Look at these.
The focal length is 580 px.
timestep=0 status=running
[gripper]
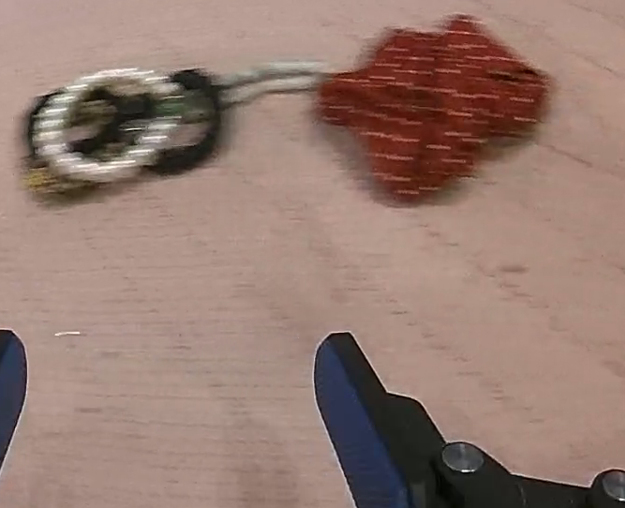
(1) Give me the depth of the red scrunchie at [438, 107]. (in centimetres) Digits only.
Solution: 21.6
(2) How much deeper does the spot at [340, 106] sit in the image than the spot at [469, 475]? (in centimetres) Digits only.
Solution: 15.1
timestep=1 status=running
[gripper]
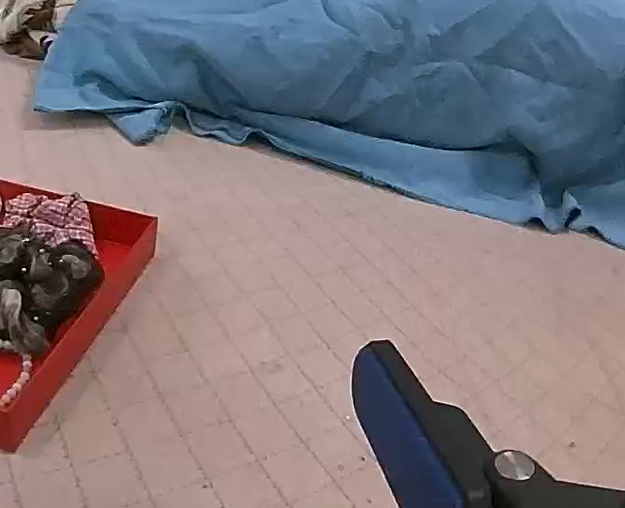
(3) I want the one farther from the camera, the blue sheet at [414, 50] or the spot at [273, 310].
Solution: blue sheet at [414, 50]
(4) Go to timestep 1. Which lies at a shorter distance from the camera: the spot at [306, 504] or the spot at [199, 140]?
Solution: spot at [306, 504]
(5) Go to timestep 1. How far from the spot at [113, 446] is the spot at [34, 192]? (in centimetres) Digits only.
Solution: 25.8
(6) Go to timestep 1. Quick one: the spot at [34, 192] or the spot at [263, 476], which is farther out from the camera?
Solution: spot at [34, 192]
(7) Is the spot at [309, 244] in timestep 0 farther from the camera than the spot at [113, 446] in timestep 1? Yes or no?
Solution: No.
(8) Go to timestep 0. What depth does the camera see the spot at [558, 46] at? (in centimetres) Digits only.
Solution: 26.1
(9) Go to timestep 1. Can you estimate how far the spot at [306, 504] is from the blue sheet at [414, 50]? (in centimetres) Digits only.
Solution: 54.0
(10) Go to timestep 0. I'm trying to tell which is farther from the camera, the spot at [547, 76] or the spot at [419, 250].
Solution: spot at [547, 76]
